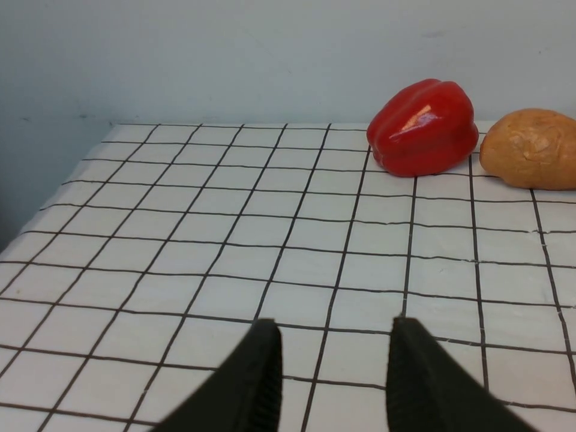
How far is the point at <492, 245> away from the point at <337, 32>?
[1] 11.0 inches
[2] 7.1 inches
[1]
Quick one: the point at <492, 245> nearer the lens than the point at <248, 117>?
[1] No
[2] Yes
[2]
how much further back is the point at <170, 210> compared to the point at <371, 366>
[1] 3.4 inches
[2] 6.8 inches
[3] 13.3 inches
[2]
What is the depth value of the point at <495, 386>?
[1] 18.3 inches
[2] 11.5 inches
[2]
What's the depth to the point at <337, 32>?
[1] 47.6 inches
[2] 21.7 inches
[2]
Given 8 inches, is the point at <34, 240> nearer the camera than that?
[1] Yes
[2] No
[2]
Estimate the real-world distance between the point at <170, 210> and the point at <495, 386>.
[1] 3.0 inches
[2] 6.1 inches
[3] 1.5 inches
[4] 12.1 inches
[4]
